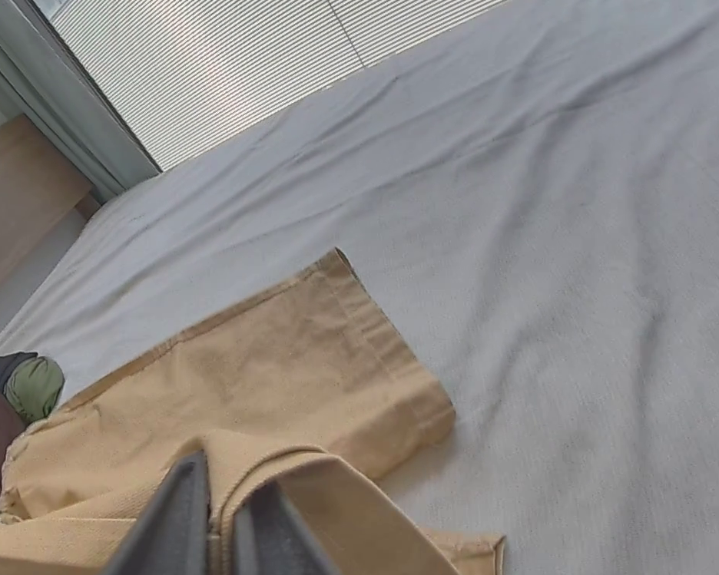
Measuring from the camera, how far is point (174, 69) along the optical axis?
1.04 metres

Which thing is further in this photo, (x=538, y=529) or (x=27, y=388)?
(x=27, y=388)

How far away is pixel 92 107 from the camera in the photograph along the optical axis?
1002 mm

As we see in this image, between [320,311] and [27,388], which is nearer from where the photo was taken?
[320,311]

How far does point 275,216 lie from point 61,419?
0.39 metres

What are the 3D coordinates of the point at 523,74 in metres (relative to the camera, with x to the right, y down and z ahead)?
(0.254, -0.293, 0.542)

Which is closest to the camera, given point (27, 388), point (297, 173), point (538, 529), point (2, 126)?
point (538, 529)

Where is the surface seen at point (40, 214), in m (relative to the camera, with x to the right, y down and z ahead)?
(-0.991, -0.221, 0.967)

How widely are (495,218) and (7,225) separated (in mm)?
1245

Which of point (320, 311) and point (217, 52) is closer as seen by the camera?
point (320, 311)

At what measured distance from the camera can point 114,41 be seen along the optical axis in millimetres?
952

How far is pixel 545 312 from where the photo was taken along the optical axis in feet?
0.92

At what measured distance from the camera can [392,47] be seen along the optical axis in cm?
107.7

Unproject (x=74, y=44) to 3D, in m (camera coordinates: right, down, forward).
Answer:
(-0.888, -0.817, 0.933)

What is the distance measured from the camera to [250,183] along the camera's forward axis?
70.0 cm

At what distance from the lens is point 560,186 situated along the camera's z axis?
14.15 inches

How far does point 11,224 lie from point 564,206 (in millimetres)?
1309

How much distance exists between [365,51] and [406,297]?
1.01 m

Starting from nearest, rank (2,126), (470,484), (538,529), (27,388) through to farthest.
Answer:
(538,529), (470,484), (27,388), (2,126)

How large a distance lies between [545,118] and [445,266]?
239mm

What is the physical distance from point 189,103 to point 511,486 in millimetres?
1310

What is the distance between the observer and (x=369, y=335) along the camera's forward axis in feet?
1.05

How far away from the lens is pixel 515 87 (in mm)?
526
